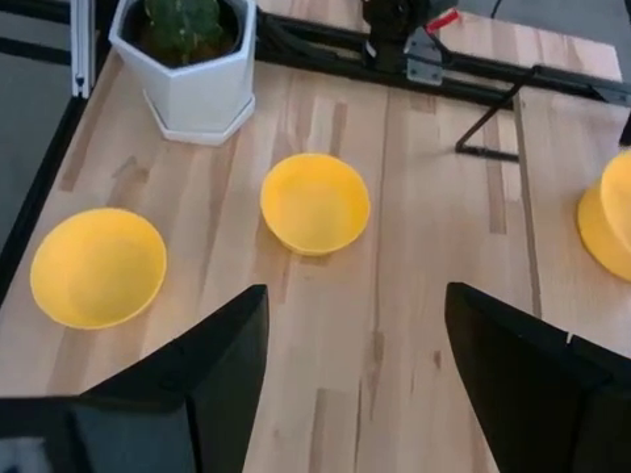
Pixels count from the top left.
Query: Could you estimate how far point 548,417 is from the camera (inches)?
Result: approx. 2.6 inches
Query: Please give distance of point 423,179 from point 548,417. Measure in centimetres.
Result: approx. 50.1 centimetres
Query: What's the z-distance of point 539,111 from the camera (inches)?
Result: approx. 16.5 inches
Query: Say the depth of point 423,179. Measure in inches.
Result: approx. 21.5 inches
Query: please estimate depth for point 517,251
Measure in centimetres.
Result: approx. 52.3 centimetres
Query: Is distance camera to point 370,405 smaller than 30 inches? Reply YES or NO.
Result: YES
